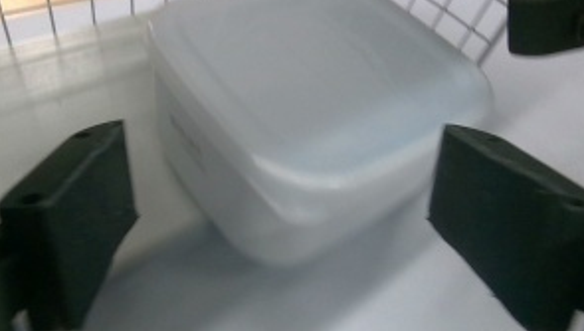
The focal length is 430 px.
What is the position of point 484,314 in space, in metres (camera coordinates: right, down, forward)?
(0.091, 0.071, 0.213)

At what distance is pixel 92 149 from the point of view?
89mm

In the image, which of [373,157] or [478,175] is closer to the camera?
[478,175]

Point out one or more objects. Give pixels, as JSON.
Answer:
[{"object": "container", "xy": [319, 111]}]

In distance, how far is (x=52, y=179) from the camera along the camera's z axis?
78 millimetres

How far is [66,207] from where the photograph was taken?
0.076m

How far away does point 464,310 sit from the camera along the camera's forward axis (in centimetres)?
21.2

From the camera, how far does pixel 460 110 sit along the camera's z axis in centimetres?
17.9

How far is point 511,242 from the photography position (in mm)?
86

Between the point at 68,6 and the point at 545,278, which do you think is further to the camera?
the point at 68,6

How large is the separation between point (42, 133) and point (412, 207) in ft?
0.647

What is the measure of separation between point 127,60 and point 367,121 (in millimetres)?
159

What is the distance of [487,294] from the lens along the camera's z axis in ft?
0.725

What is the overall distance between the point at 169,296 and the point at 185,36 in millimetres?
108

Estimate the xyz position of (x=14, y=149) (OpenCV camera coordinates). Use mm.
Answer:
(-129, -7, 188)

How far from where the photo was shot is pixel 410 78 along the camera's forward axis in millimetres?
185

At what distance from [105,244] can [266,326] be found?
0.350 feet

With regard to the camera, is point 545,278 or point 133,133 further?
point 133,133
